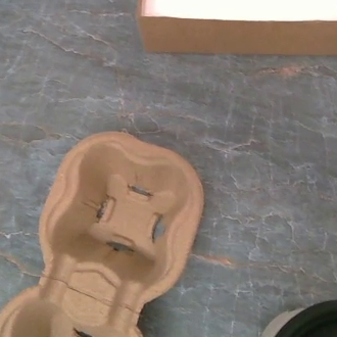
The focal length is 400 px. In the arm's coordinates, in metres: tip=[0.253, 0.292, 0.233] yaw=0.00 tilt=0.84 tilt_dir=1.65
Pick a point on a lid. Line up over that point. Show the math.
Lid: at (331, 334)
Where the gripper would land: (199, 271)
Error right in the image ≈ 0.060 m
Error up in the image ≈ -0.027 m
Image right, in the arm's axes = (cos(yaw), sin(yaw)) = (cos(0.00), sin(0.00)) = (1.000, 0.000)
Image up, in the arm's axes = (-sin(yaw), cos(yaw)) = (0.000, 1.000)
Move = error right * image right + error up * image up = 0.060 * (1.000, 0.000) + (-0.027) * (0.000, 1.000) = (0.060, -0.027) m
Target = tip + move = (0.253, 0.292) + (0.060, -0.027) = (0.313, 0.265) m
Length of the move = sqrt(0.060^2 + (-0.027)^2) = 0.066 m
Lined up to begin with (within 0.02 m)? 0.066 >= 0.02, so no
